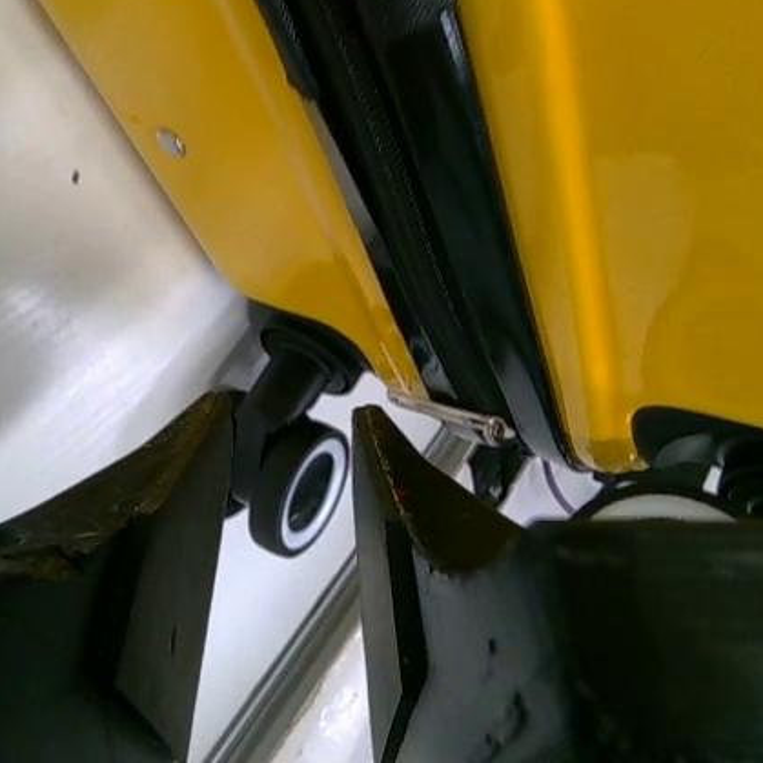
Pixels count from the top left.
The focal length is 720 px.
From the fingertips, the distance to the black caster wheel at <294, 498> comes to 127 millimetres.
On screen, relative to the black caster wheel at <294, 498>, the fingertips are higher.
